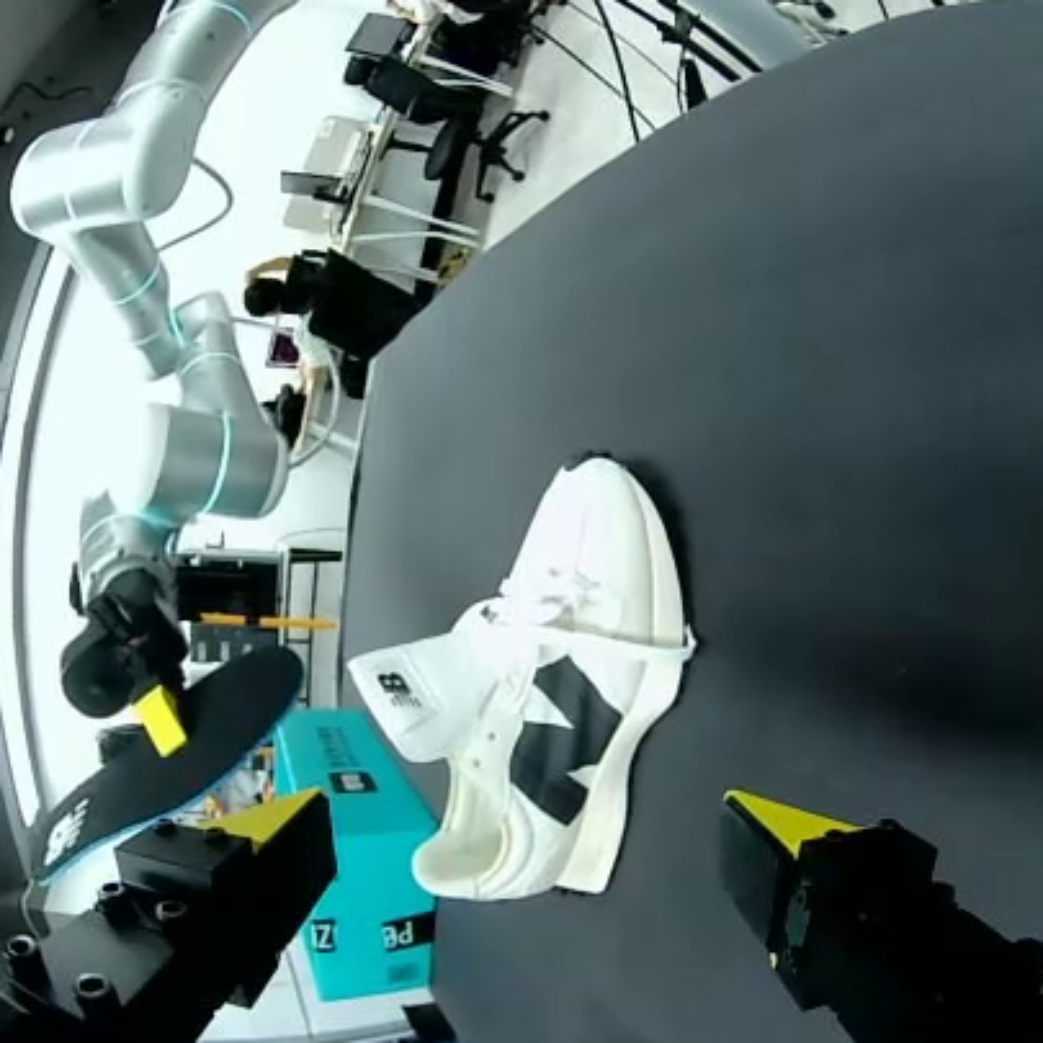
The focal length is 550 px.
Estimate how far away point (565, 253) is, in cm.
42.5
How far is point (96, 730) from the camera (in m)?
2.60
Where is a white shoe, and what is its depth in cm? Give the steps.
Pixel: (542, 696)
Endpoints: (393, 739), (693, 644)
Apparent size = sqrt((693 - 393)^2 + (739 - 644)^2) = 315 px
Physical size: about 16.2 cm
Distance = focal length * physical size / apparent size = 550 * 16.2 / 315 = 28.3 cm
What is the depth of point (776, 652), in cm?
24.3
